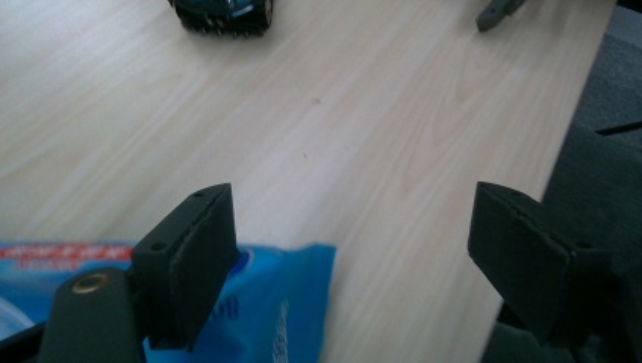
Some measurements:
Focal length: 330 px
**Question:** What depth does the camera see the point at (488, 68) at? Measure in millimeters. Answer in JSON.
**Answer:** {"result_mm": 243}

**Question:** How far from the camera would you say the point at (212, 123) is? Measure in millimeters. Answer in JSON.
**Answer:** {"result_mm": 208}

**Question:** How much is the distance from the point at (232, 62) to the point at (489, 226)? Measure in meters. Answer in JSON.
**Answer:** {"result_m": 0.201}

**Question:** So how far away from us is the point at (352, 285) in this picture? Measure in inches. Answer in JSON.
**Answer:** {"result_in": 6.8}

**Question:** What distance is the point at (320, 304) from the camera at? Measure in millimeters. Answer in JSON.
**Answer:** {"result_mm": 162}

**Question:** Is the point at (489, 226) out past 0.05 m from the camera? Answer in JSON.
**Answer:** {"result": true}

